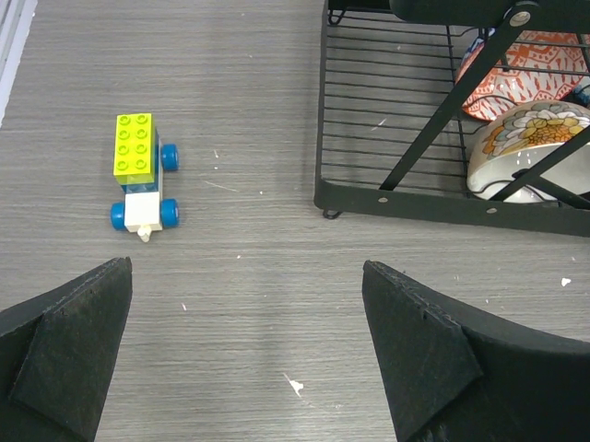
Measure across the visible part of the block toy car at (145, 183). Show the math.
Actual span: about 11.9 cm
Opposite edges: (145, 113), (145, 241)
Span in pixels = 241 - 113 = 128 px
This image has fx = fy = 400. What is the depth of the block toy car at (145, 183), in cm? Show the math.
Distance = focal length * actual span / span in pixels = 400 * 11.9 / 128 = 37.2 cm
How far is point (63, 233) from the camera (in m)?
0.395
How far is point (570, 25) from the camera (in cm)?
18.5
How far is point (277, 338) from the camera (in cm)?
35.8
